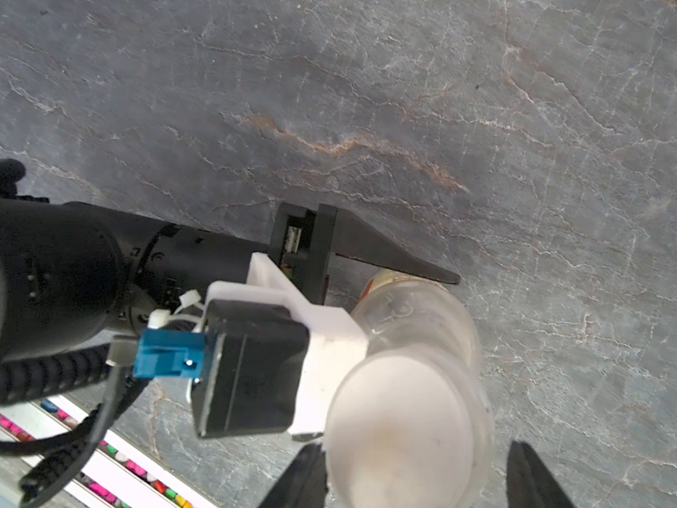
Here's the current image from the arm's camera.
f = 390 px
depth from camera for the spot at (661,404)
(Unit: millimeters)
Approximately 260 millimeters.

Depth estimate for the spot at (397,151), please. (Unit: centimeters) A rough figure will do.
Approximately 29 centimeters.

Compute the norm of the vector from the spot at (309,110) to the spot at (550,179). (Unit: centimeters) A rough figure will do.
Approximately 19 centimeters.

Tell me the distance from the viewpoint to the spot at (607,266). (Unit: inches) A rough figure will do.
Approximately 10 inches.

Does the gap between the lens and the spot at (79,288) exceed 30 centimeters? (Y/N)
N.

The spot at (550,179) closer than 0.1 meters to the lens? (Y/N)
N.

